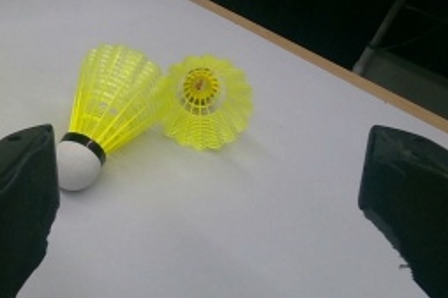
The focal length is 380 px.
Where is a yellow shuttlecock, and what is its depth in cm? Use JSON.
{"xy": [205, 90], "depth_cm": 29.8}
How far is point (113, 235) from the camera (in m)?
0.189
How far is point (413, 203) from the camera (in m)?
0.078
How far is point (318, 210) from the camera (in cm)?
24.4
